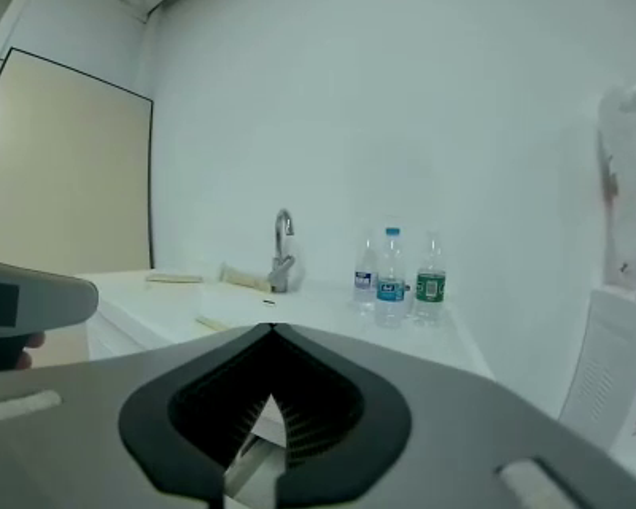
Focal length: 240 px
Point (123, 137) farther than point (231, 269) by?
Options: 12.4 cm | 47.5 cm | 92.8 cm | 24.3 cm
12.4 cm
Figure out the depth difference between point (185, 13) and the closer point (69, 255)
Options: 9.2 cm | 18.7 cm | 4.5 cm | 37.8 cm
18.7 cm
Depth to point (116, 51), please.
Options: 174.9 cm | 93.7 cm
93.7 cm
